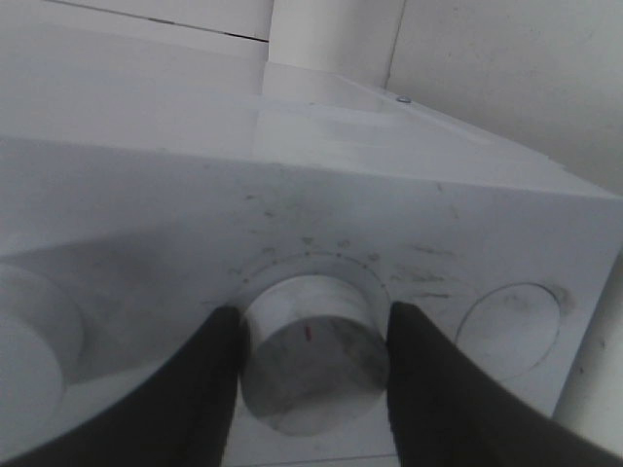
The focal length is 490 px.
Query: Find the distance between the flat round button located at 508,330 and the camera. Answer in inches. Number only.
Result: 5.9
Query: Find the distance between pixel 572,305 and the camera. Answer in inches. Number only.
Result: 5.9
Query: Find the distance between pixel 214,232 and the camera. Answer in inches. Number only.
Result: 4.5
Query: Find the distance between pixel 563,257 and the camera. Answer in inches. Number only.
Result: 5.6
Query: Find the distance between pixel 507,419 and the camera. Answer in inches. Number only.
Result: 2.8
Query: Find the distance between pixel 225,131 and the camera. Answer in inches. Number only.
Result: 5.1
